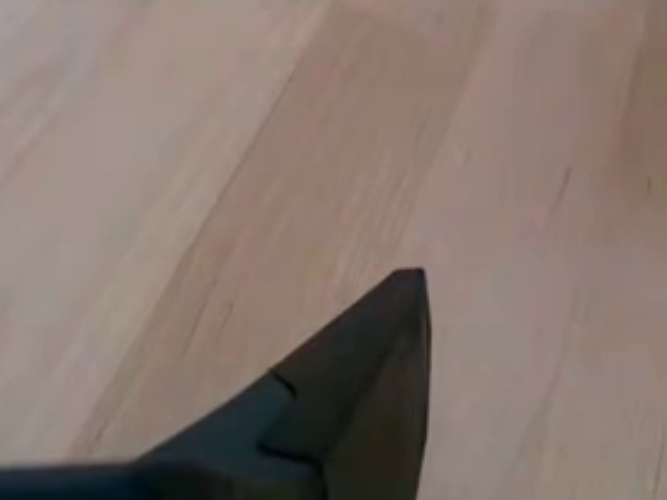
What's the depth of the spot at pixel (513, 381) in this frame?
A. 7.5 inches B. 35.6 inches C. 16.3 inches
A.
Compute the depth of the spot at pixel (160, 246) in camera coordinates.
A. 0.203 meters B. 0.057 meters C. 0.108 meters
A.
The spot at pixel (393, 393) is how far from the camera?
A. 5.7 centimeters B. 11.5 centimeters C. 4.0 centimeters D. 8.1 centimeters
D.
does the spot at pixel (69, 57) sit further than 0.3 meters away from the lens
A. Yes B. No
B.
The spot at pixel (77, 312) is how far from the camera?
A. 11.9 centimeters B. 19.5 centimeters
B.
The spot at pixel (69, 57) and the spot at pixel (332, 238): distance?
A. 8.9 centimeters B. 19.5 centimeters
A.
